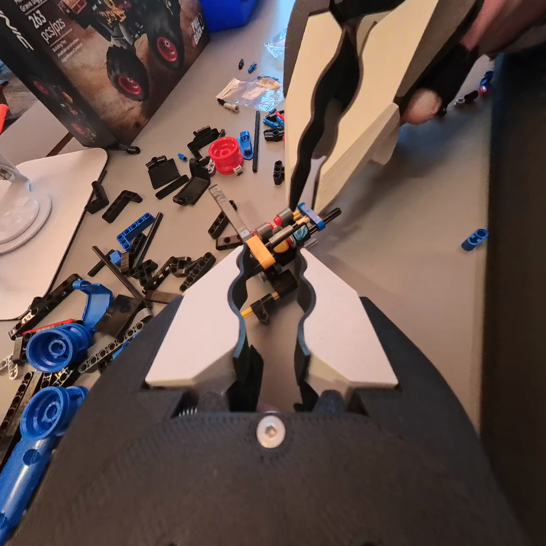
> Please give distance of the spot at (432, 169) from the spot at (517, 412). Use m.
0.175
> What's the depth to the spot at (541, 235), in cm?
13.4
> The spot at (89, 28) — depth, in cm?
22.5
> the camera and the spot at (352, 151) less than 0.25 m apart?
Yes
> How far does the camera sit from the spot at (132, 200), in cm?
24.9
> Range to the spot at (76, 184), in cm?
27.6
